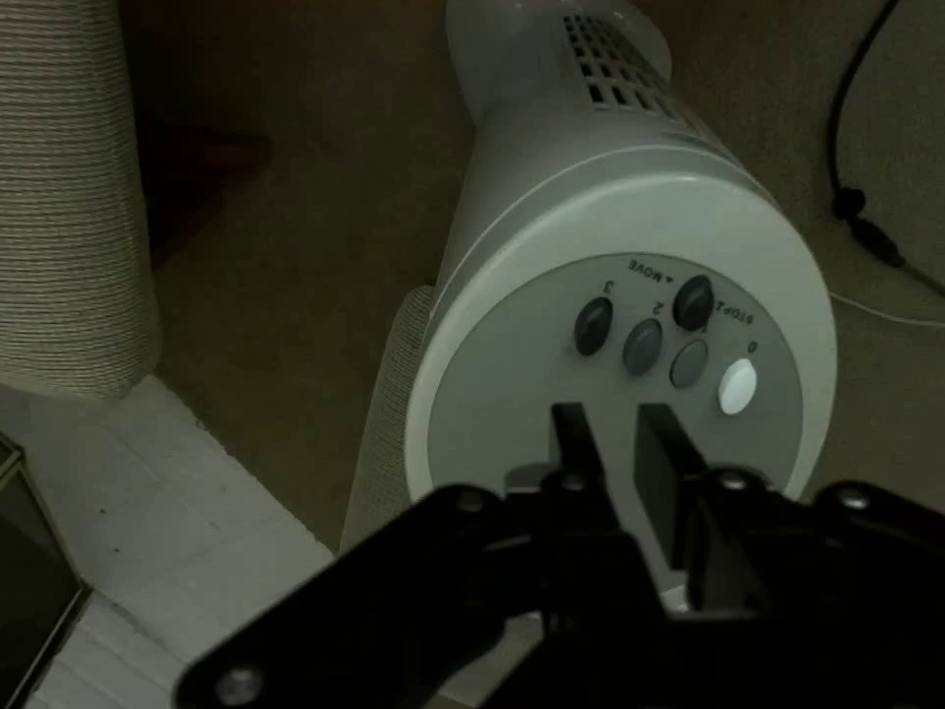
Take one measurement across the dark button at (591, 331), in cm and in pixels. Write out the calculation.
Actual span ≈ 1.8 cm
Opposite edges: (587, 354), (598, 297)
Span in the image = √((598 - 587)² + (354 - 297)²) = 58 px
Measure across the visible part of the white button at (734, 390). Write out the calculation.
Actual span ≈ 1.9 cm
Opposite edges: (724, 412), (750, 360)
Span in the image = √((750 - 724)² + (412 - 360)²) = 58 px
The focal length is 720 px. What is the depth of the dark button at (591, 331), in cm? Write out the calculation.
Distance = focal length × actual span / span in the image = 720 × 1.8 / 58 = 22.3 cm
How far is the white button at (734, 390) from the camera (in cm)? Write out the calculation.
Distance = focal length × actual span / span in the image = 720 × 1.9 / 58 = 23.6 cm
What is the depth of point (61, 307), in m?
0.518
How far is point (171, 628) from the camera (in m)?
1.423
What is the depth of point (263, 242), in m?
1.010
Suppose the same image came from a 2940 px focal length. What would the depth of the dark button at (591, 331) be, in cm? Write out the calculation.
Distance = focal length × actual span / span in the image = 2940 × 1.8 / 58 = 91.2 cm
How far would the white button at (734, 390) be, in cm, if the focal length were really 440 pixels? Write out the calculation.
Distance = focal length × actual span / span in the image = 440 × 1.9 / 58 = 14.4 cm
